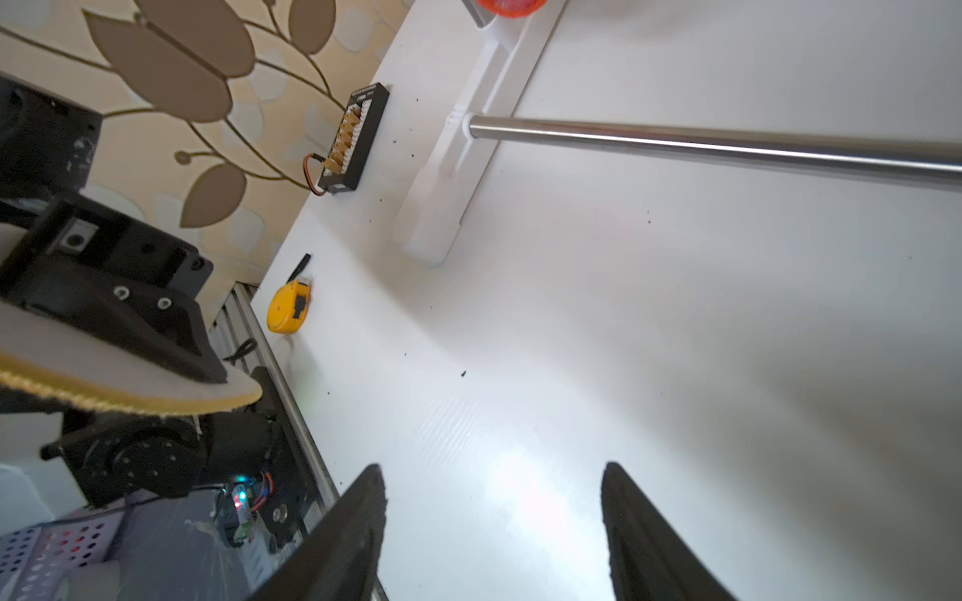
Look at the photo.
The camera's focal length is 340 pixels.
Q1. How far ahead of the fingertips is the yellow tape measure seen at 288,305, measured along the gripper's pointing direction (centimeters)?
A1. 29.7

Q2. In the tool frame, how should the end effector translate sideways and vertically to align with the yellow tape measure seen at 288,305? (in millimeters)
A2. 248 left, 107 down

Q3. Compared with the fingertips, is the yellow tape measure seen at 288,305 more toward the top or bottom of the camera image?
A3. top

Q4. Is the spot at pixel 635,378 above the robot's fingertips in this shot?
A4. yes

